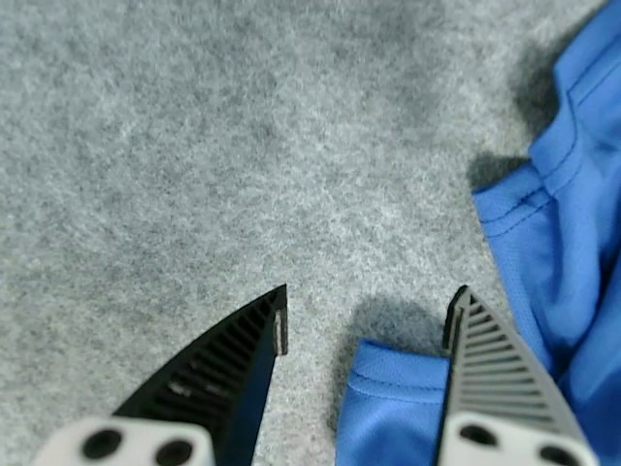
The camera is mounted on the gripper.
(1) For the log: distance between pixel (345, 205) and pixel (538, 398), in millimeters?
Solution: about 87mm
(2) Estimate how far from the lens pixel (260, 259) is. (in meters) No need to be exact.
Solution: about 0.16m
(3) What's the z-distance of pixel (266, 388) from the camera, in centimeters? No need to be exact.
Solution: about 11cm
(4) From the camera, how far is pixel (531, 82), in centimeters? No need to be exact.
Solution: about 14cm
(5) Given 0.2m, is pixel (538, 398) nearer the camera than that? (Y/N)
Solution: Y
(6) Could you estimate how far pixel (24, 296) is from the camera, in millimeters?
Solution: about 162mm
